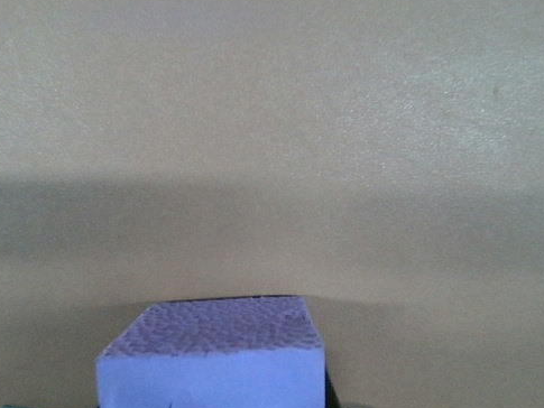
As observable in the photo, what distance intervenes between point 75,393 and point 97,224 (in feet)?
0.23

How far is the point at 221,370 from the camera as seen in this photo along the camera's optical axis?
103mm

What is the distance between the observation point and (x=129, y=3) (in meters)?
0.15

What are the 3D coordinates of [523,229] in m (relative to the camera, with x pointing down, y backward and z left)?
(0.010, -0.169, -0.097)

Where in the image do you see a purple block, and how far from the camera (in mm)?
[213,380], 103 mm

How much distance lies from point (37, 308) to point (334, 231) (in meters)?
0.12

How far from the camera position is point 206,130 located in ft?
0.52

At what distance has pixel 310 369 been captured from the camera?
10.5cm

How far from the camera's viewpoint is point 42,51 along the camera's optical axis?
155 mm

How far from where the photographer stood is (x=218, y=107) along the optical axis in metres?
0.16

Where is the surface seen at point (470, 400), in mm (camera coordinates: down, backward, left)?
(80, -175, -80)

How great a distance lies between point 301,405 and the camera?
10.5cm

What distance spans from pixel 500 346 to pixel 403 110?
3.99 inches

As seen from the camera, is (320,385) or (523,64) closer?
(320,385)

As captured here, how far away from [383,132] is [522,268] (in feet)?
0.25

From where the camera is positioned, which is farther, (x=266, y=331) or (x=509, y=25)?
(x=509, y=25)

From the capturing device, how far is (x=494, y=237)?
169 millimetres
